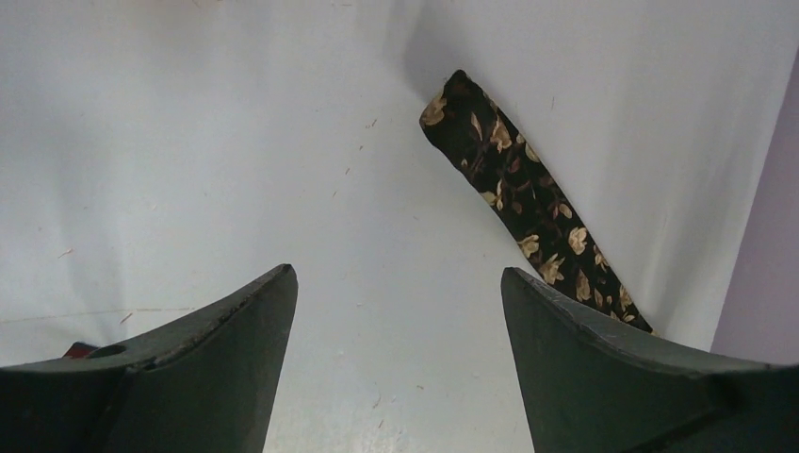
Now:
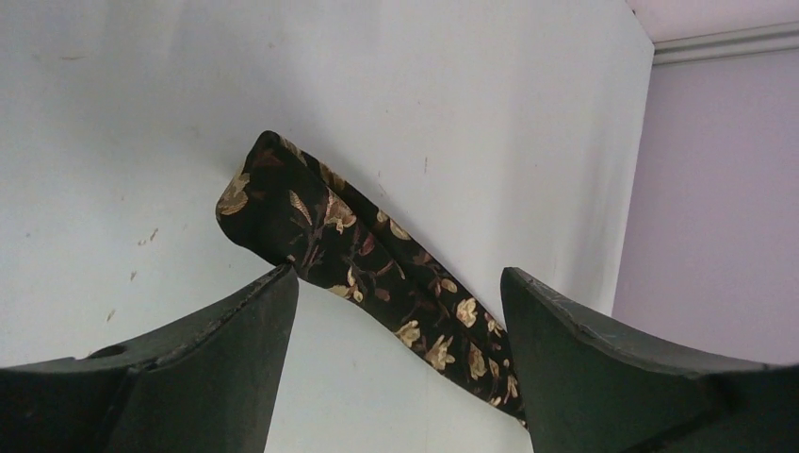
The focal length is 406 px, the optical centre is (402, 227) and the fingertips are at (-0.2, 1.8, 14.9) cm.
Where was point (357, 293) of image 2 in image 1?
[499, 203]
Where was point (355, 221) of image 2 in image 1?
[510, 144]
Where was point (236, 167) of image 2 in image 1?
[432, 91]
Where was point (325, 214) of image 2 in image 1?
[492, 134]
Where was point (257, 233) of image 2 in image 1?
[445, 139]
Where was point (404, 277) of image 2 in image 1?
[534, 197]
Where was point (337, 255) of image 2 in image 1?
[494, 168]
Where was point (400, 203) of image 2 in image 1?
[531, 130]
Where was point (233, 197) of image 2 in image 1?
[434, 114]
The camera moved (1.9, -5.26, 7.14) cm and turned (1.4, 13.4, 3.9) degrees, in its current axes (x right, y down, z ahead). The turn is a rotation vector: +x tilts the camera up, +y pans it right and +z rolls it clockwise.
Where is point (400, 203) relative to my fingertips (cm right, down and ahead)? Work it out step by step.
In image 1: (531, 130)
Lens distortion: small
Without the rotation = (531, 130) rotated by (-1.4, -13.4, -3.9) degrees = (426, 139)
Parallax in y = 139 − 203 = -64 px
Pixels from centre = 139 − 227 = -88 px
Depth = (focal length × move down − pixels from centre × move ahead) ÷ parallax = (406 × (-5.26) − (-88) × 7.14) ÷ (-64) = (-2135.56 − (-628.32)) ÷ (-64) = -1507.24 ÷ (-64) = 23.6 cm
Right of the camera = (x − centre x) × depth ÷ focal length = (400 − 402) × 23.6 ÷ 406 = -0.1 cm
Down from the camera = (y − centre y) × depth ÷ focal length = (203 − 227) × 23.6 ÷ 406 = -1.4 cm
Offset = (right, down, depth) − fingertips = (-0.1, -1.4, 23.6) − (-0.2, 1.8, 14.9) = (0.1, -3.2, 8.7) cm
Would the fingertips close on that exact spot? no
